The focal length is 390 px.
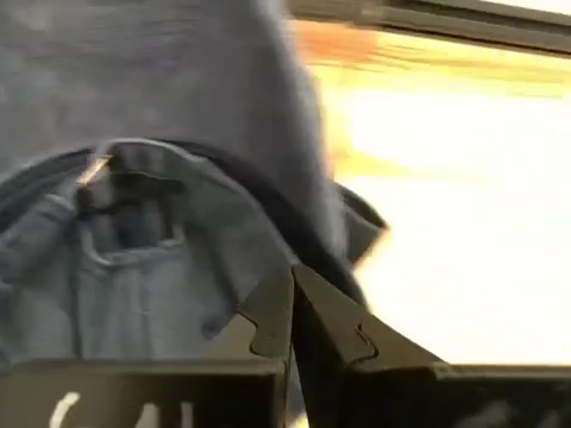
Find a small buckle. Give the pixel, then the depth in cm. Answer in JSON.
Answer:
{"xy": [125, 208], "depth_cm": 21.7}

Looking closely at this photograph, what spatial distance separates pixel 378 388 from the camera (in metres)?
0.047

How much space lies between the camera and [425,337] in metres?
0.292

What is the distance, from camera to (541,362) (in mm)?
324

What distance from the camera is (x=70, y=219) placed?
0.213m

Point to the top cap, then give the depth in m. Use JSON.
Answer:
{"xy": [56, 296], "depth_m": 0.215}

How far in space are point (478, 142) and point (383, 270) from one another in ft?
0.371

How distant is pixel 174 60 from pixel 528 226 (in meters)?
0.279

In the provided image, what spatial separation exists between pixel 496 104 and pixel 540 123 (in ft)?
0.134

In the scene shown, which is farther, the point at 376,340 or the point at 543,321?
the point at 543,321

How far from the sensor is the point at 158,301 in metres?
0.217

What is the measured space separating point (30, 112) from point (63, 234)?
2.87 inches

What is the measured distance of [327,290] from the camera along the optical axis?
86mm

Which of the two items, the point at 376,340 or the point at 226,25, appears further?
the point at 226,25

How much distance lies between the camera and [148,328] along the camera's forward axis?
8.50 inches

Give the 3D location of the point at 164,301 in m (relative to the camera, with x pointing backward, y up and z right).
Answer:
(-0.216, -0.050, -0.070)

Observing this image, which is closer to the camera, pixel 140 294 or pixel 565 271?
pixel 140 294

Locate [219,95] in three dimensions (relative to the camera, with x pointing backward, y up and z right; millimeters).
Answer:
(-215, 67, -37)

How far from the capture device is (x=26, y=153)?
212 mm
